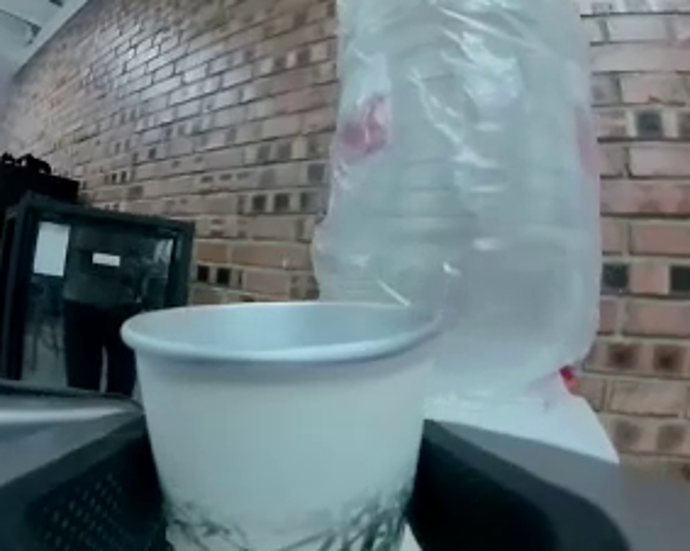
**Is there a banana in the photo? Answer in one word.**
No

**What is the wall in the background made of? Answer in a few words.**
Bricks

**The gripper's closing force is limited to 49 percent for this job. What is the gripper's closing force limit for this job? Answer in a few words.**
49 percent

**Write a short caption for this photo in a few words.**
Gripper holding a white paper cup

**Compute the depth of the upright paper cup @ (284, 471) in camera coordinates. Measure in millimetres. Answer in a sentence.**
Its depth is about 53 mm.

